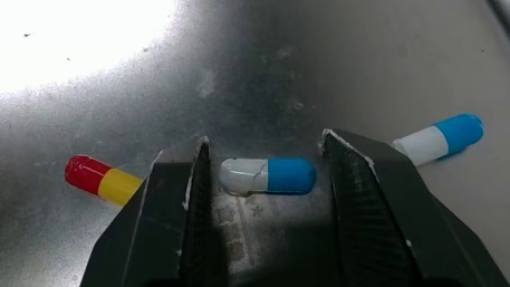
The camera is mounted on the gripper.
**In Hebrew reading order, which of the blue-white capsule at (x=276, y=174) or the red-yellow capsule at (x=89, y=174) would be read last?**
the red-yellow capsule

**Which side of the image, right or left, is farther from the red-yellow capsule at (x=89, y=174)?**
right

